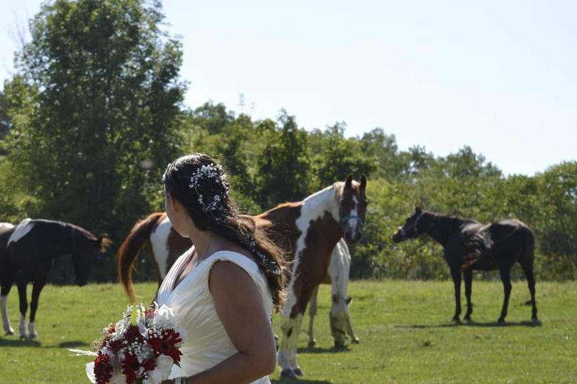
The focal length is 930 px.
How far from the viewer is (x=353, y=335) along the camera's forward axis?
15.6 metres

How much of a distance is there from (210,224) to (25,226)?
563 inches

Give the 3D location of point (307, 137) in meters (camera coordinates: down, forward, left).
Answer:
(-2.67, 45.30, -0.91)

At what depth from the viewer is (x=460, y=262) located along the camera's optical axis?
20525 millimetres

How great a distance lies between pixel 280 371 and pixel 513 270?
19.3 m

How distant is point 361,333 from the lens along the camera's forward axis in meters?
17.1

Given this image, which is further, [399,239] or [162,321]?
[399,239]

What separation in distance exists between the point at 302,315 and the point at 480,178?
2910cm

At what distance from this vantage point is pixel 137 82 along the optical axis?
43.0 metres

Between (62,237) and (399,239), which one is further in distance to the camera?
(399,239)

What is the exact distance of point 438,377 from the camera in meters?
11.8

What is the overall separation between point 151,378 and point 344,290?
11.7 m

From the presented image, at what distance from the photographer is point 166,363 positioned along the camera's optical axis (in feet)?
11.4

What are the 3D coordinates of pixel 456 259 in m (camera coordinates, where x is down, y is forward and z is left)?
(1.49, 20.57, -3.71)

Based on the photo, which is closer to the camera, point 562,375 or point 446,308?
point 562,375

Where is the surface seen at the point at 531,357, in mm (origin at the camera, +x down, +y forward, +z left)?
(2435, 13748, -3576)

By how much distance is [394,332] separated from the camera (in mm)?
17186

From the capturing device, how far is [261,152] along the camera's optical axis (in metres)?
44.4

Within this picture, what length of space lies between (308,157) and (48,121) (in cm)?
1218

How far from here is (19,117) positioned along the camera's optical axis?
44291 mm

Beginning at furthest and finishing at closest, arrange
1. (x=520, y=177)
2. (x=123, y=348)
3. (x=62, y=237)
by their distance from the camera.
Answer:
(x=520, y=177)
(x=62, y=237)
(x=123, y=348)

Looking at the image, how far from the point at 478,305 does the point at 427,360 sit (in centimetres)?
898

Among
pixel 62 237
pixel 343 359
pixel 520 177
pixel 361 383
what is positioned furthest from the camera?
pixel 520 177
